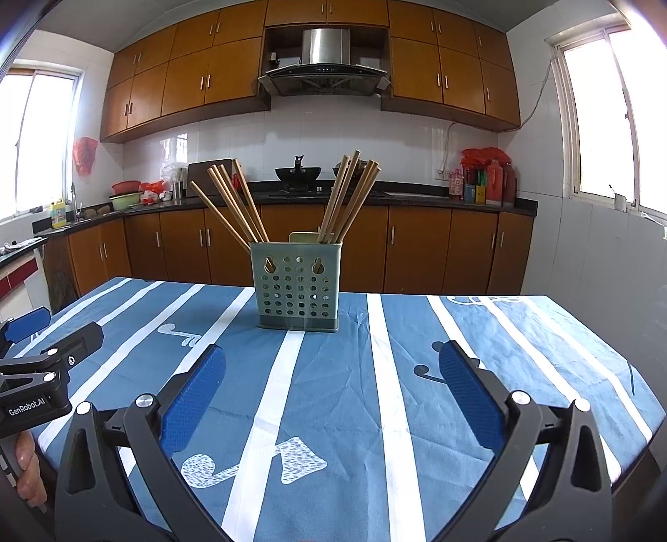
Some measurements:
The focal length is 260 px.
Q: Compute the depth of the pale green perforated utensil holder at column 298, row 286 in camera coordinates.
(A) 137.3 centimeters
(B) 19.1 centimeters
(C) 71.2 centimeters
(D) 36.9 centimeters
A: D
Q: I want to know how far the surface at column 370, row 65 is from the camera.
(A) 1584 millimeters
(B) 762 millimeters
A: A
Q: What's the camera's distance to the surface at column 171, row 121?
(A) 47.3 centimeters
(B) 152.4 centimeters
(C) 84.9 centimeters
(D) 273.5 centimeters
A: B
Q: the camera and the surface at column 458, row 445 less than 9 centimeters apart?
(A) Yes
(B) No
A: B
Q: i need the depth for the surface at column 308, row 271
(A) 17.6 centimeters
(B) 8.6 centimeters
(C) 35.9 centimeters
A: C
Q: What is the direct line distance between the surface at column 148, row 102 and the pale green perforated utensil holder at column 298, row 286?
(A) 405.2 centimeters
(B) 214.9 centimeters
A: B
